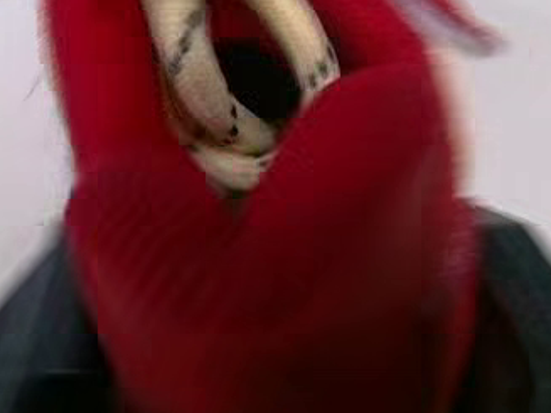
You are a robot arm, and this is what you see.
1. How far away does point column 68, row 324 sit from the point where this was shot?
About 64mm.
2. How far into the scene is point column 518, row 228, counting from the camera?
About 79mm.
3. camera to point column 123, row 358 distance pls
About 61mm.
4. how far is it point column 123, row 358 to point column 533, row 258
About 46mm.
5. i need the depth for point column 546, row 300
About 70mm.
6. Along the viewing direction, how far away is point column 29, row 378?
About 58mm.
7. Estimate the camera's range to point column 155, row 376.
About 60mm.
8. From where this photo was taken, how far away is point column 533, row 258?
About 75mm.
